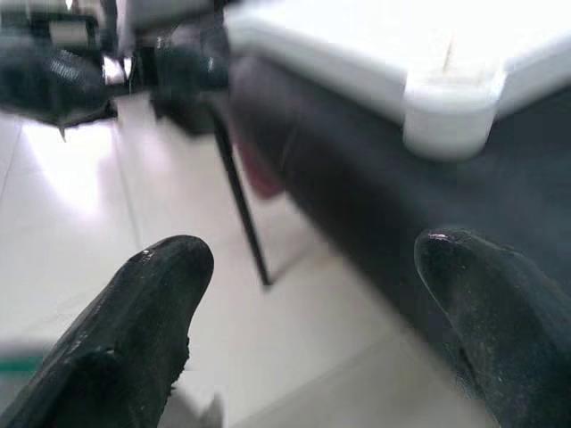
* **pixel (358, 57) camera depth (cm):** 26.3
* **pixel (299, 338) depth (cm):** 87.4
* **line length pixel (254, 230) to pixel (358, 57) (cm):** 64.8
* **pixel (158, 393) depth value (cm):** 7.1
* **camera-to-pixel (268, 397) distance (cm):** 81.0
* **more remote of pixel (186, 341) and pixel (285, 294):** pixel (285, 294)
* **pixel (254, 230) distance to camera (cm):** 87.7
